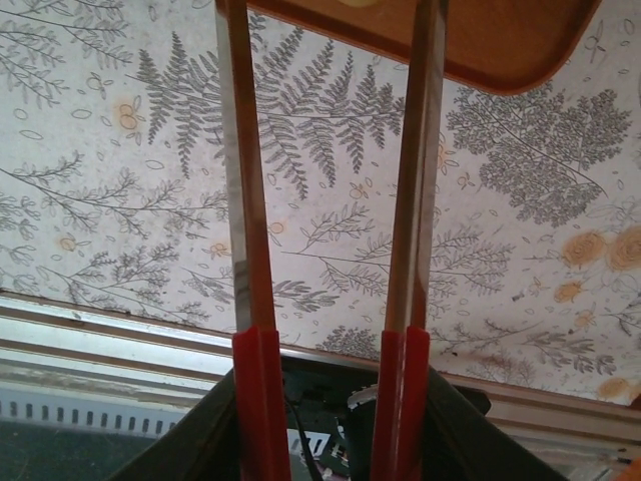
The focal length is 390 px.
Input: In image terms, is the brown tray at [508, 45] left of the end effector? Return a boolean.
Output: false
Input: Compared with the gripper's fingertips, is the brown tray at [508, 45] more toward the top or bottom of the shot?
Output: top
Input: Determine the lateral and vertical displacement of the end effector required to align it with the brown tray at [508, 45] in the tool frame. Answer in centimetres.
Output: right: 9.9 cm, then up: 7.3 cm
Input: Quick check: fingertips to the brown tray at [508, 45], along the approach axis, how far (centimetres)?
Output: 16.6 cm
